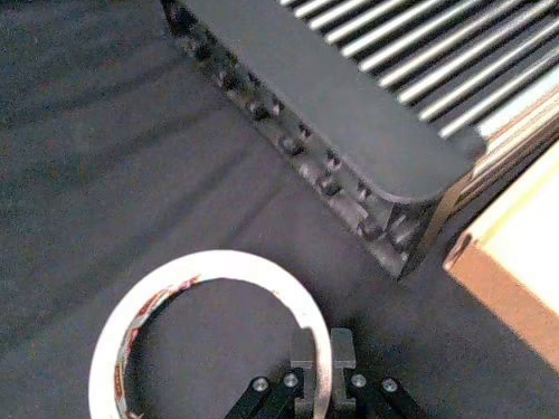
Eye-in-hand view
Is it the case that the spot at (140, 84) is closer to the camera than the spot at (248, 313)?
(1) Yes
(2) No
(2)
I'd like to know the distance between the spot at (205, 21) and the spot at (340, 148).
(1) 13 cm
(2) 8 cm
(2)
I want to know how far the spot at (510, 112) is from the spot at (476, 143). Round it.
2 cm
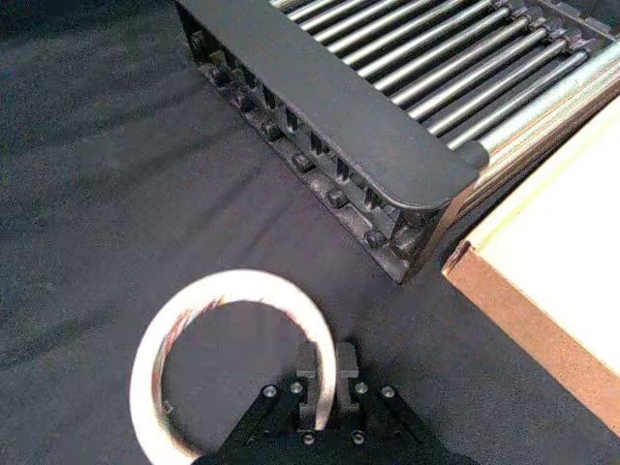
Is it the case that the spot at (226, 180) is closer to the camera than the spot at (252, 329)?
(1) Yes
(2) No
(2)
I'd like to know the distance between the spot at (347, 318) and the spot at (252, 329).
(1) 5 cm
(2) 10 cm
(1)
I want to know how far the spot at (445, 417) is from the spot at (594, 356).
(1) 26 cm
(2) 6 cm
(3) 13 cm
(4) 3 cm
(2)
